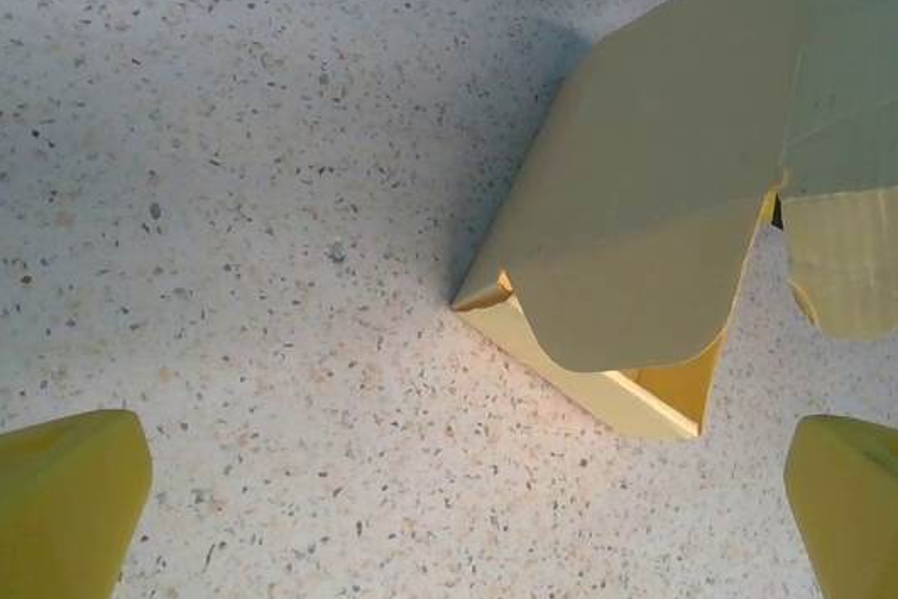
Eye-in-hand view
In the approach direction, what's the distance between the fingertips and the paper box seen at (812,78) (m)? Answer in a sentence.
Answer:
To be level with the paper box seen at (812,78), the gripper must still advance 0.104 m.
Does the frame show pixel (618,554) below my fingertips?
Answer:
Yes.
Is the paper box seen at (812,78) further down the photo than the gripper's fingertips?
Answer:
No.
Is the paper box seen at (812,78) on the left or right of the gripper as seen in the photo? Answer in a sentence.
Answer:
To center on the paper box seen at (812,78), the arm must translate right.
